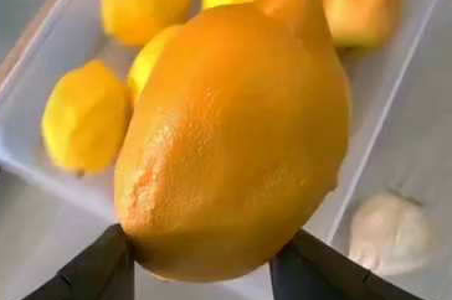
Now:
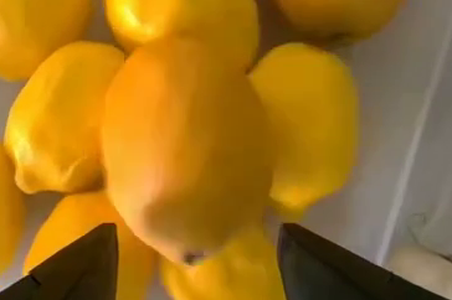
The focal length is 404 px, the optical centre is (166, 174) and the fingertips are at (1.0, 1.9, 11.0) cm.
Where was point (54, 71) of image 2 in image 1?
[166, 38]
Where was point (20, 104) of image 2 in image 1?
[140, 58]
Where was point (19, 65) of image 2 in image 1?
[140, 33]
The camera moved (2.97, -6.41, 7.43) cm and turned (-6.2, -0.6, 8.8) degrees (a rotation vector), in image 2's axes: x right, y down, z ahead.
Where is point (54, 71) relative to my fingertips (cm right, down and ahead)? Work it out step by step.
Same point in image 1: (166, 38)
Lens distortion: small
Without the rotation = (166, 38) rotated by (6.2, 0.6, -8.8) degrees = (145, -11)
Parallax in x = 145 - 54 = 91 px
Pixels from centre = 145 - 166 = -21 px
Depth = (focal length * move right - pixels from centre * move ahead) / parallax = (404 * 2.97 - (-21) * 7.43) / 91 = (1199.88 - (-156.03)) / 91 = 1355.91 / 91 = 14.9 cm
Right of the camera = (x - centre x) * depth / focal length = (54 - 166) * 14.9 / 404 = -4.1 cm
Down from the camera = (y - centre y) * depth / focal length = (71 - 174) * 14.9 / 404 = -3.8 cm
From the fingertips = (right, down, depth) - fingertips = (-4.1, -3.8, 14.9) - (1.0, 1.9, 11.0) = (-5.1, -5.7, 3.9) cm
Would the fingertips close on that exact spot? no
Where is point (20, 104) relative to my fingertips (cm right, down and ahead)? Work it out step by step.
Same point in image 1: (140, 58)
Lens distortion: small
Without the rotation = (140, 58) rotated by (6.2, 0.6, -8.8) degrees = (122, 15)
Parallax in x = 122 - 20 = 102 px
Pixels from centre = 122 - 166 = -44 px
Depth = (focal length * move right - pixels from centre * move ahead) / parallax = (404 * 2.97 - (-44) * 7.43) / 102 = (1199.88 - (-326.92)) / 102 = 1526.8 / 102 = 15.0 cm
Right of the camera = (x - centre x) * depth / focal length = (20 - 166) * 15.0 / 404 = -5.4 cm
Down from the camera = (y - centre y) * depth / focal length = (104 - 174) * 15.0 / 404 = -2.6 cm
From the fingertips = (right, down, depth) - fingertips = (-5.4, -2.6, 15.0) - (1.0, 1.9, 11.0) = (-6.4, -4.5, 4.0) cm
Would the fingertips close on that exact spot? no
